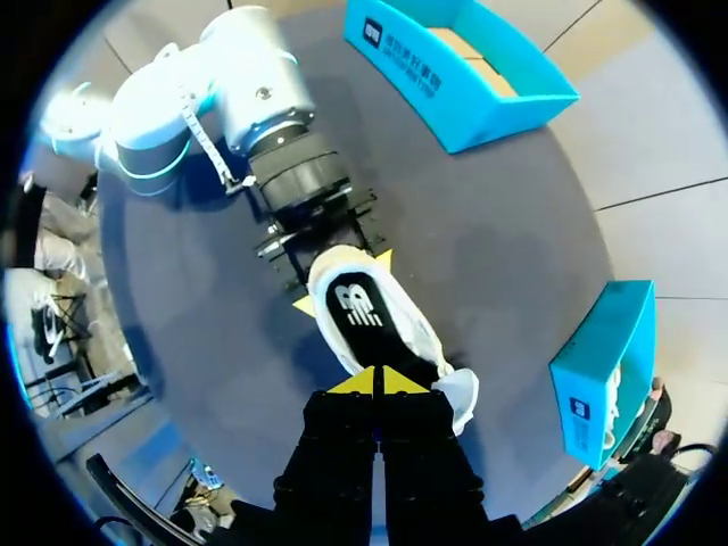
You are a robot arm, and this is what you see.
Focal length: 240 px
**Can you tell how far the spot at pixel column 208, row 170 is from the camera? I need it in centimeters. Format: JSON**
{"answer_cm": 26.5}

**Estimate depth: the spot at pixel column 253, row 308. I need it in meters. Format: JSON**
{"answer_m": 0.276}

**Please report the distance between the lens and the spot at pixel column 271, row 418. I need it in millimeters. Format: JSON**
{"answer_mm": 275}

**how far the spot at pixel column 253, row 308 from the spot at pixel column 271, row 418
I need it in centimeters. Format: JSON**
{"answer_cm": 16.0}

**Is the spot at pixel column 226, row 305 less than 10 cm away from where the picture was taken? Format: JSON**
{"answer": false}

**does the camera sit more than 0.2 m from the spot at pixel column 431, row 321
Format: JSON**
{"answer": true}

